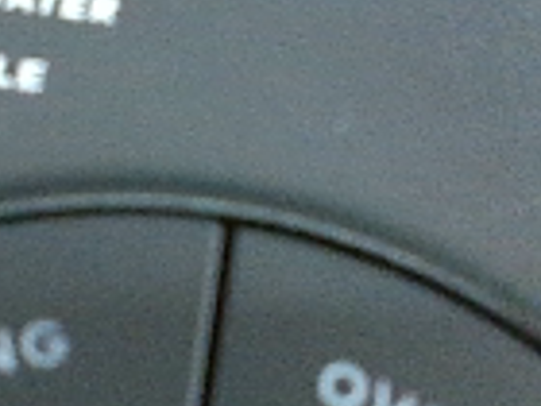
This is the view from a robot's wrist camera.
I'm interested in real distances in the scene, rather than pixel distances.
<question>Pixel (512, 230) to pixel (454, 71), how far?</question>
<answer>0.4in.</answer>
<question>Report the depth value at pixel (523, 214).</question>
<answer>2.5in.</answer>
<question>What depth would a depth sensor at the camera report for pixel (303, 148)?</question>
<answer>2.5in.</answer>
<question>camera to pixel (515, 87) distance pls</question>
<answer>2.6in.</answer>
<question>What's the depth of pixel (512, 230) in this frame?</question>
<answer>2.5in.</answer>
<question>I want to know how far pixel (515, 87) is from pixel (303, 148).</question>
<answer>0.5in.</answer>
